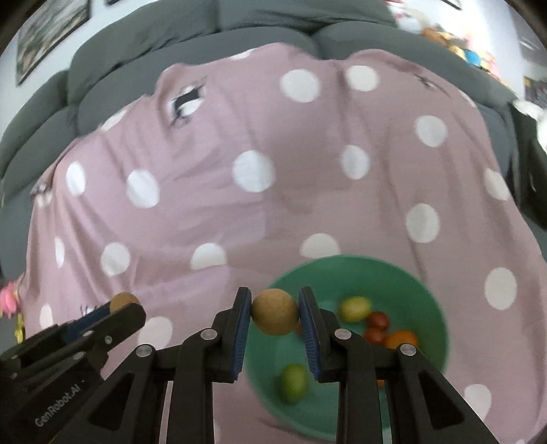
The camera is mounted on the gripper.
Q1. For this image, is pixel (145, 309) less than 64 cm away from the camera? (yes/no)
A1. Yes.

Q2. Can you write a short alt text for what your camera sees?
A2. A black gripper holds a small brown round object near a green bowl of colorful fruit-like items on a polka-dot cloth.

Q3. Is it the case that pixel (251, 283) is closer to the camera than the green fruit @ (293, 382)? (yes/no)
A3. No.

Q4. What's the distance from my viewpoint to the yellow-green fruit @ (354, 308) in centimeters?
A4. 24 cm.

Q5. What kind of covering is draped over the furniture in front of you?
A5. A pinkish cloth with white polka dots

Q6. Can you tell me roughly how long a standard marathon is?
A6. A standard marathon is about 42.2 kilometers, or 26.2 miles, long.

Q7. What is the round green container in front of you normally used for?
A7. Holding or serving food

